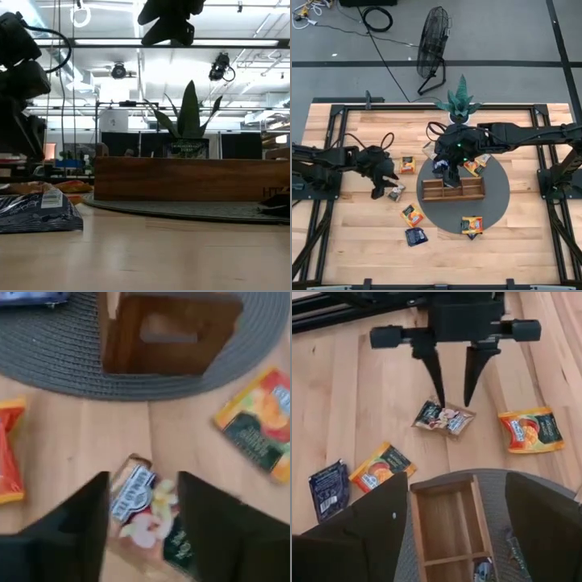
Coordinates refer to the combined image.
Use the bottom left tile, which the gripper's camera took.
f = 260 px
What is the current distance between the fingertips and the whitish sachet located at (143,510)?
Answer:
It measures 5.3 centimetres.
